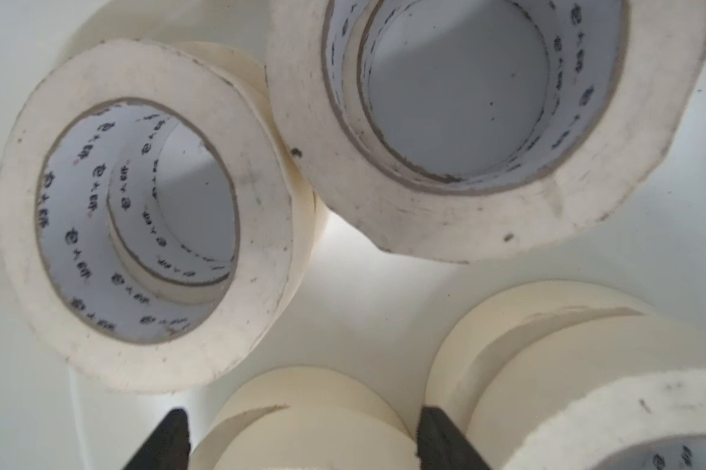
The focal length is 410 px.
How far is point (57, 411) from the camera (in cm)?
18.6
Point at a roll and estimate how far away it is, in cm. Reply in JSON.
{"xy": [489, 42], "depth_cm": 17.9}
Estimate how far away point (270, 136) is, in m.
0.130
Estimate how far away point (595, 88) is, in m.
0.117
